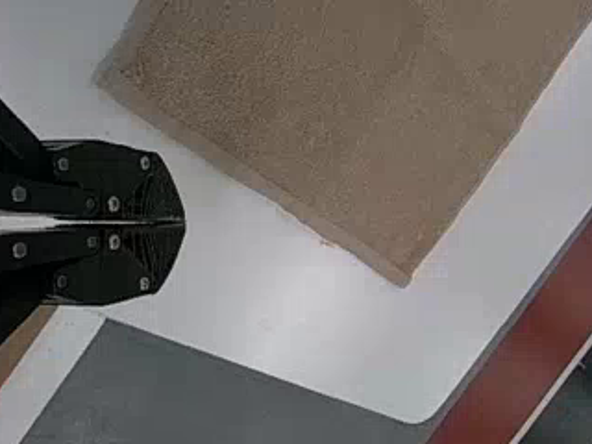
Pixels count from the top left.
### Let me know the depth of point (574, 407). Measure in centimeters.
278

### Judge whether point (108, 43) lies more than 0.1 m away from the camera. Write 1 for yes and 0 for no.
1

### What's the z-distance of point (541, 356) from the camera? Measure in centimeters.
231

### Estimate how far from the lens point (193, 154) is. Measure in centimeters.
30

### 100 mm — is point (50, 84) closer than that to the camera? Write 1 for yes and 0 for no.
0

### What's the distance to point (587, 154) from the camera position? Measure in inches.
19

